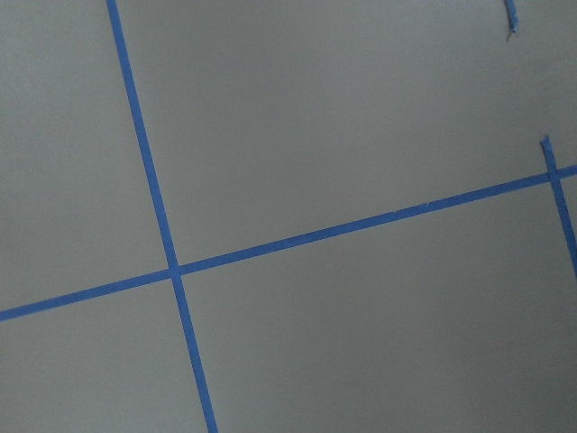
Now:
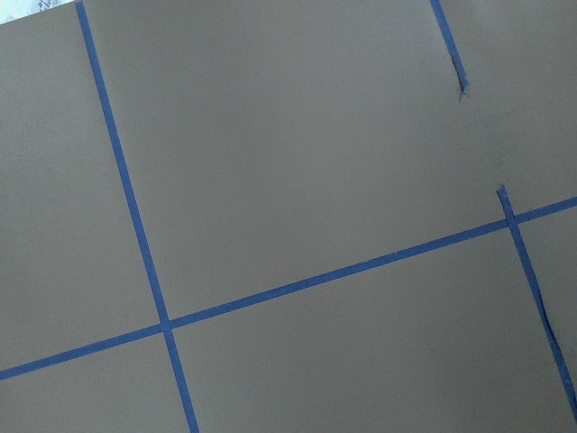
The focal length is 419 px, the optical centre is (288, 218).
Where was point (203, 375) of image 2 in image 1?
[213, 325]
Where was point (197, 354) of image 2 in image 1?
[208, 302]
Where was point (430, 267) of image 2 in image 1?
[463, 221]
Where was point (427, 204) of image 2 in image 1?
[464, 152]
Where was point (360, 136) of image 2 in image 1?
[395, 74]
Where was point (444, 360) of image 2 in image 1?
[471, 320]
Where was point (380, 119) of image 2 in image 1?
[418, 56]
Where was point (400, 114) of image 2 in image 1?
[441, 51]
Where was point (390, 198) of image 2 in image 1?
[425, 144]
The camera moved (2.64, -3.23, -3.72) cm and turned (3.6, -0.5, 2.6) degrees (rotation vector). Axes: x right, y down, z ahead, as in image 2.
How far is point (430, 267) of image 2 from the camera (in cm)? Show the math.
In image 1: (463, 221)
Lens distortion: small
With the camera's turn undone = (463, 221) rotated by (-3.6, 0.5, -2.6) degrees = (468, 239)
Disparity in x = 468 - 430 = 38 px
Pixels from centre = 468 - 288 = 180 px
Depth = (focal length × move right - pixels from centre × move ahead) / disparity = (419 × 2.64 - 180 × (-3.72)) / 38 = (1106.16 - (-669.6)) / 38 = 1775.76 / 38 = 46.7 cm
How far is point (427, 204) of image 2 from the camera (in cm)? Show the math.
In image 1: (464, 152)
Lens distortion: small
With the camera's turn undone = (464, 152) rotated by (-3.6, 0.5, -2.6) degrees = (464, 171)
Disparity in x = 464 - 427 = 37 px
Pixels from centre = 464 - 288 = 176 px
Depth = (focal length × move right - pixels from centre × move ahead) / disparity = (419 × 2.64 - 176 × (-3.72)) / 37 = (1106.16 - (-654.72)) / 37 = 1760.88 / 37 = 47.6 cm
